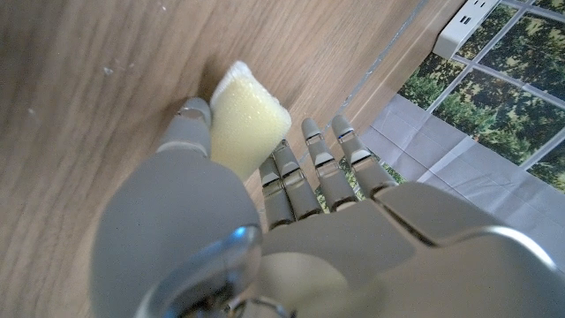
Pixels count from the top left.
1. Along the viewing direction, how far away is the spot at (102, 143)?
About 11.3 cm from the camera.
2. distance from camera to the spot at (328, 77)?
Estimated at 23.5 cm.
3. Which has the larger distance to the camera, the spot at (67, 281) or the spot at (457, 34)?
The farther one is the spot at (457, 34).
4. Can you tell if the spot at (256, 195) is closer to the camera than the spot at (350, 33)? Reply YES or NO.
NO
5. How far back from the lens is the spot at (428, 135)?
The camera is 48.3 cm from the spot at (428, 135).
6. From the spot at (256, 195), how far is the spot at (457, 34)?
It comes to 52.1 cm.
